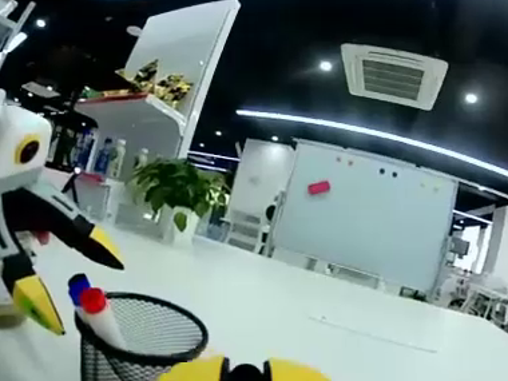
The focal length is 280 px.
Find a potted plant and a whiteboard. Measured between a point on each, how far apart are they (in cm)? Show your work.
Potted plant: pixel (177, 189), depth ≈ 94.6 cm
Whiteboard: pixel (383, 219), depth ≈ 128.6 cm
Gap across the image ≈ 91.4 cm
Depth gap = 128.6 − 94.6 = 34.0 cm
Straight-line distance = √(gap across the image² + depth gap²) = √(91.4² + 34.0²) = 97.5 cm
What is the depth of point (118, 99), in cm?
106.2
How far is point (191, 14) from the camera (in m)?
1.334
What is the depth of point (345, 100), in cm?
349.0
